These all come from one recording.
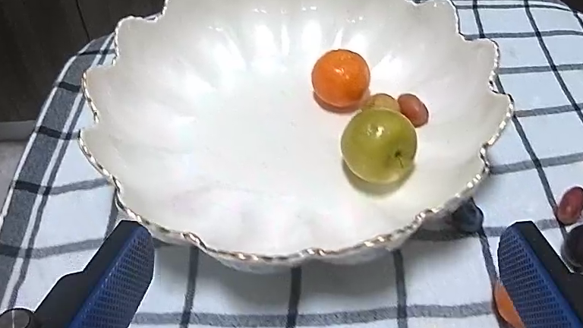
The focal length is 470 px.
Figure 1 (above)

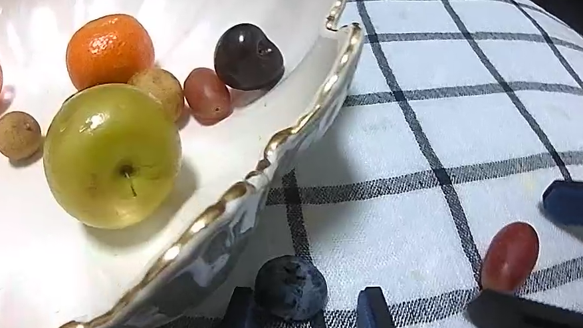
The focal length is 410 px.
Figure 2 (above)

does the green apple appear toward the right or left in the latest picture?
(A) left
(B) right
A
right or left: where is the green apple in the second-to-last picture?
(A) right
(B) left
A
